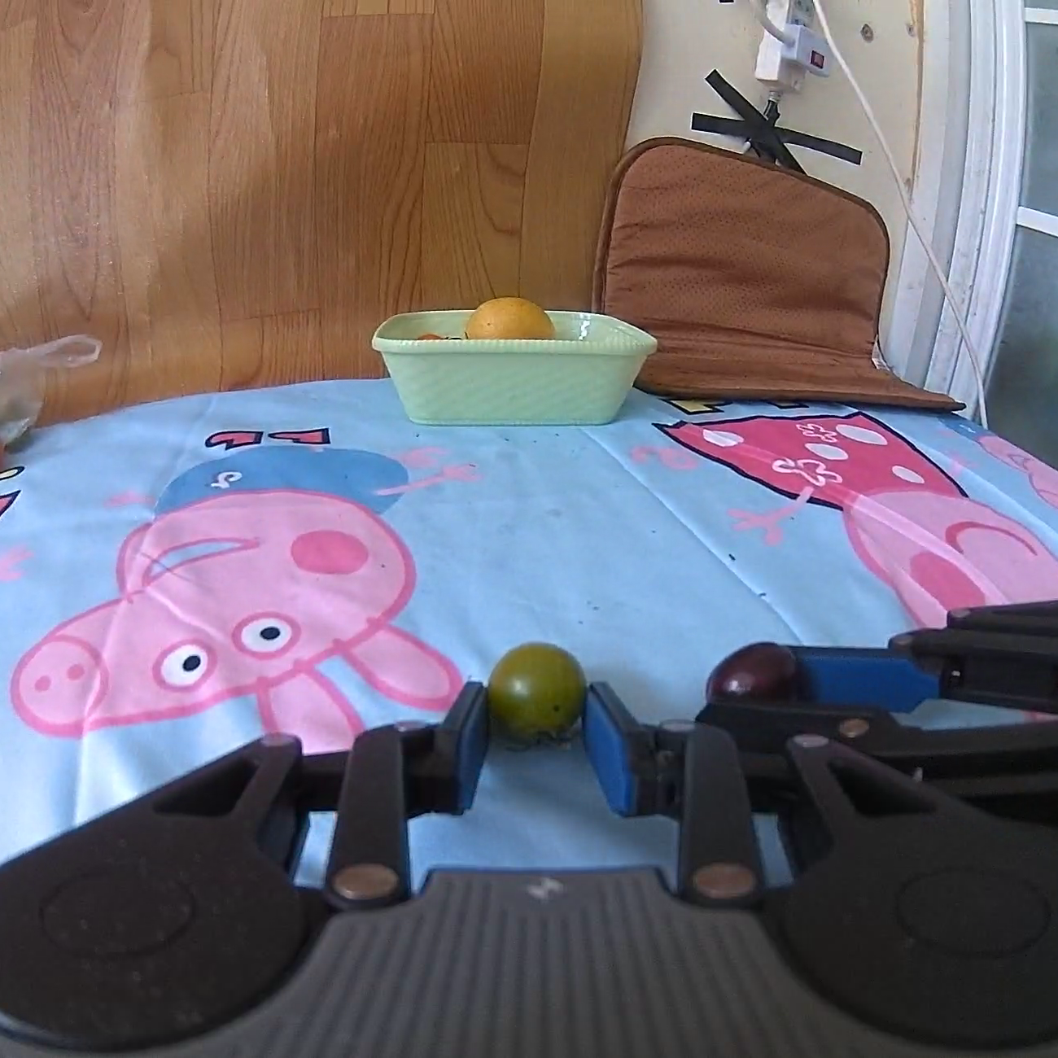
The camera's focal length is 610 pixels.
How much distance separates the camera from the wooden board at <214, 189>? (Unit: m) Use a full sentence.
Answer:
The depth of the wooden board at <214, 189> is 0.356 m.
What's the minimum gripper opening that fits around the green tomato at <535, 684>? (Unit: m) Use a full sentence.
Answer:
Width-wise, the green tomato at <535, 684> comes in at 0.024 m.
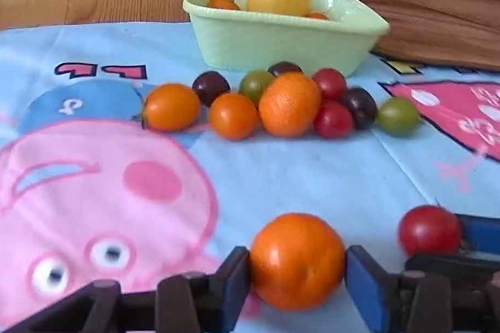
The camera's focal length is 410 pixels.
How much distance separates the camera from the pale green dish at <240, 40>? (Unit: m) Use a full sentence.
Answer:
The depth of the pale green dish at <240, 40> is 0.295 m.
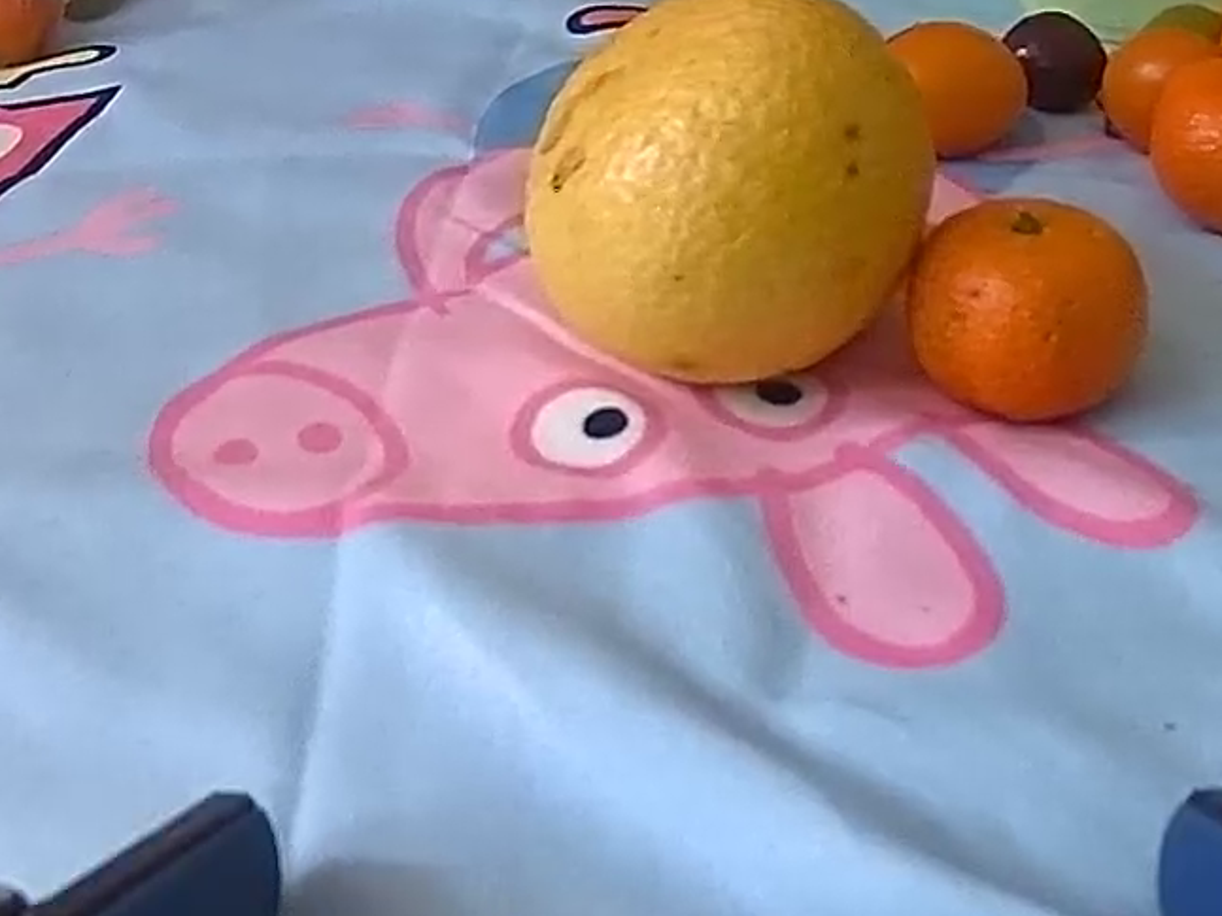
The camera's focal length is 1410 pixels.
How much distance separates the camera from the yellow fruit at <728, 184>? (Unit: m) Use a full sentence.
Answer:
The depth of the yellow fruit at <728, 184> is 0.188 m.
